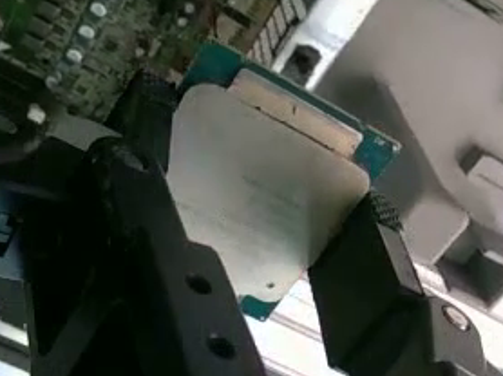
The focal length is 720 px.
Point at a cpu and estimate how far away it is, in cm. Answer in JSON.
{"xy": [256, 199], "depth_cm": 14.8}
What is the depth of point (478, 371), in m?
0.109
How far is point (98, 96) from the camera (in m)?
0.403
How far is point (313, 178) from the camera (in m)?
0.146
